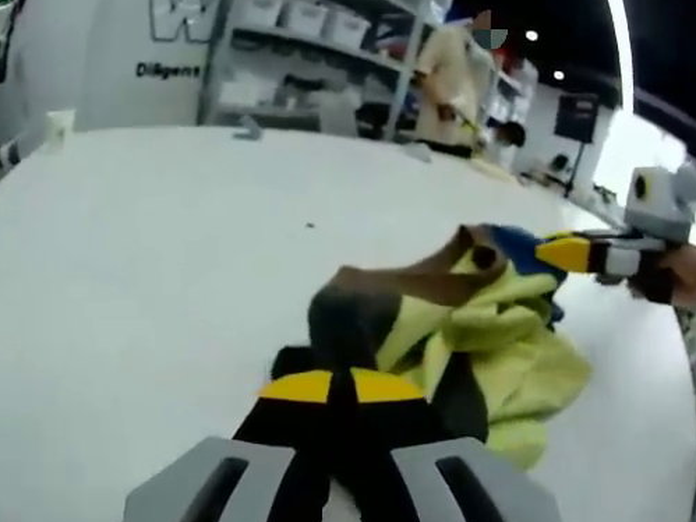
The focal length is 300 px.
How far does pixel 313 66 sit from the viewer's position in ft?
7.418

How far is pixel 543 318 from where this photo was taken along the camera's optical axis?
22.6 cm

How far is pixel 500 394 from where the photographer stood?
152 millimetres

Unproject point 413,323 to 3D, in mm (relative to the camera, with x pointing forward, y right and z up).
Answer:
(136, 31, -30)

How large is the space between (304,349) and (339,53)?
2902mm

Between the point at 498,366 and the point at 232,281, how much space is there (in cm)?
20.8

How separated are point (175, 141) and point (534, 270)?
0.656 meters

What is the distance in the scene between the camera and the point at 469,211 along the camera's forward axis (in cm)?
56.2

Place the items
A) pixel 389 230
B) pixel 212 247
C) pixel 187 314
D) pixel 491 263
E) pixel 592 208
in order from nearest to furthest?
pixel 187 314 < pixel 491 263 < pixel 212 247 < pixel 389 230 < pixel 592 208

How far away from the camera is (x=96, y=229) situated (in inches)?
8.61

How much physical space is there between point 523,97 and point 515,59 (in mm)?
704

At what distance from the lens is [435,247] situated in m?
0.369

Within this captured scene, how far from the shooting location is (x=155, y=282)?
19.5 cm

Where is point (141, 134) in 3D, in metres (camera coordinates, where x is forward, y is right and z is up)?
(0.524, -0.484, 0.286)

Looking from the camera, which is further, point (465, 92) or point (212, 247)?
point (465, 92)

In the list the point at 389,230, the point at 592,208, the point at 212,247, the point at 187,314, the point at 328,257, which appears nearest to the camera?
the point at 187,314

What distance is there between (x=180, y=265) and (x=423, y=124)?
4.887ft

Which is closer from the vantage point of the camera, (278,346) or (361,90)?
(278,346)

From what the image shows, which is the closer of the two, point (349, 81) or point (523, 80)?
point (349, 81)

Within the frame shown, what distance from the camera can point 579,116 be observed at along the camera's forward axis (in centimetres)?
142.0

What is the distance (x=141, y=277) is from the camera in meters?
0.194

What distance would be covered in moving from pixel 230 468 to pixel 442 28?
172.1 centimetres

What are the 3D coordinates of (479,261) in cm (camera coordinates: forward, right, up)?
(21.4, 10.1, -0.2)
